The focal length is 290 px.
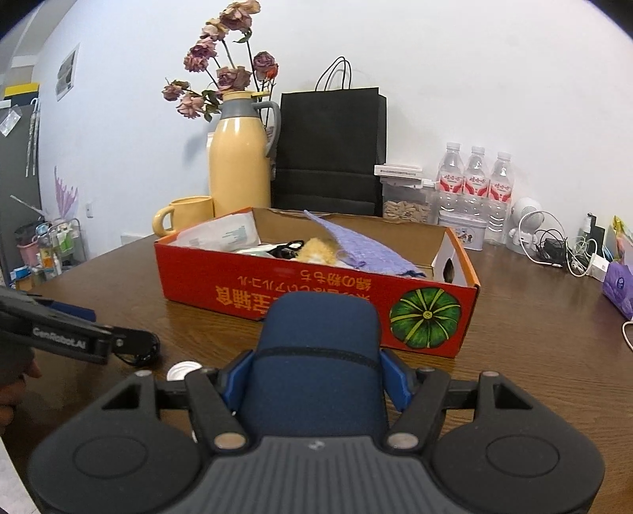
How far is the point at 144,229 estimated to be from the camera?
3.692 feet

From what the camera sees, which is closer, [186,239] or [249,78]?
[186,239]

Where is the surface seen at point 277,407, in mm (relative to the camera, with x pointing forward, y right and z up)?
(90, -13, -40)

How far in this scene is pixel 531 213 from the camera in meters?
0.513

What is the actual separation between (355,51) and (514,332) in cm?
73.7

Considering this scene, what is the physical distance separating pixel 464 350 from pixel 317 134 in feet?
1.862

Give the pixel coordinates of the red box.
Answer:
[317, 285]

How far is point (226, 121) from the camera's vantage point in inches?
21.15

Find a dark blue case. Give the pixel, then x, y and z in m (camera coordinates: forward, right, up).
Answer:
(317, 356), at (0.104, 0.000, -0.026)

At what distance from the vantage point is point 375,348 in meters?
0.115

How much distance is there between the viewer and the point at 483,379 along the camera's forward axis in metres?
0.081

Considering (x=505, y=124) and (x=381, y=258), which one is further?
(x=505, y=124)

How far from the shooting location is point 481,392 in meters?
0.074

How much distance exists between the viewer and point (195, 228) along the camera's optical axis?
321 mm

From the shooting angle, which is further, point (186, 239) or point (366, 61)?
point (366, 61)

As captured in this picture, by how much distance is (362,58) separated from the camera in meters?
0.583

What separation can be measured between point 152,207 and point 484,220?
1179 mm

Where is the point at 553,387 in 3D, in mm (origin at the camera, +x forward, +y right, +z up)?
(188, 211, -91)

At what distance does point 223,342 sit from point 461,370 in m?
0.212
